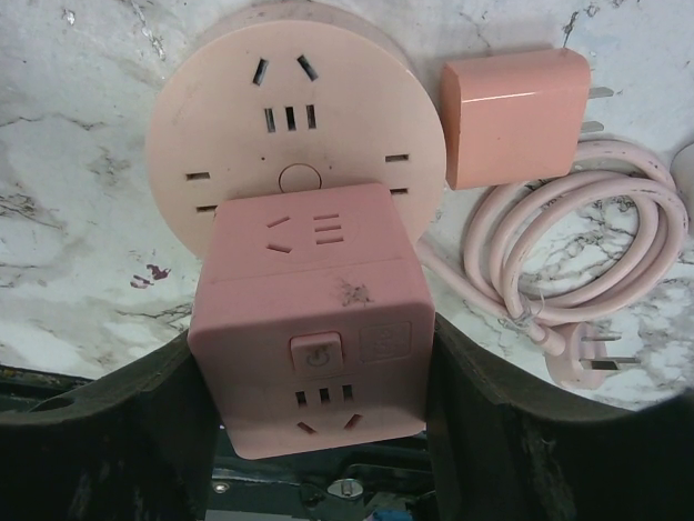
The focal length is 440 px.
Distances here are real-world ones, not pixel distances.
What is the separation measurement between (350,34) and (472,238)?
11.3 centimetres

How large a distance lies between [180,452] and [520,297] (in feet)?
0.587

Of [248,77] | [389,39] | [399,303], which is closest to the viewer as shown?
[399,303]

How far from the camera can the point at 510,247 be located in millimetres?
205

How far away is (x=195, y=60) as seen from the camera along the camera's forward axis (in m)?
0.121

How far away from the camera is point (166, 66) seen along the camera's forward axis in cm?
14.9

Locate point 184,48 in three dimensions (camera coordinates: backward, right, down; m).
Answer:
(-0.146, -0.054, -0.071)

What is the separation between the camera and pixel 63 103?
154 mm

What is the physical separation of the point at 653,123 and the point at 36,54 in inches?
9.05

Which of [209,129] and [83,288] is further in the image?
[83,288]

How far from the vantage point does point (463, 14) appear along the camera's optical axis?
0.145 metres

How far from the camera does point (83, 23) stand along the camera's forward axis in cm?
13.9

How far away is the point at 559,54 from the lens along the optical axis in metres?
0.142

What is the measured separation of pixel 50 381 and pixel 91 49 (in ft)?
0.648

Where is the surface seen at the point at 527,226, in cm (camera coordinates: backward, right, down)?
(-20.0, 8.4, -1.6)

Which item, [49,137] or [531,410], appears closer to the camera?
[531,410]

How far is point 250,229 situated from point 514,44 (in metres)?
0.113

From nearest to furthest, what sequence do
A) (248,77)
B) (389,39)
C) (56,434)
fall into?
(56,434)
(248,77)
(389,39)

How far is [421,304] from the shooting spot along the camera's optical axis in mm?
101

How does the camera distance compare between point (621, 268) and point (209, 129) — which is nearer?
point (209, 129)

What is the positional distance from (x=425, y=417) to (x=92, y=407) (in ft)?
0.294

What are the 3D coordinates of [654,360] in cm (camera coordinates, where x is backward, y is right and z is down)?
(-27.8, 20.0, 6.5)

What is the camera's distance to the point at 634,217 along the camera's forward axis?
0.204 m
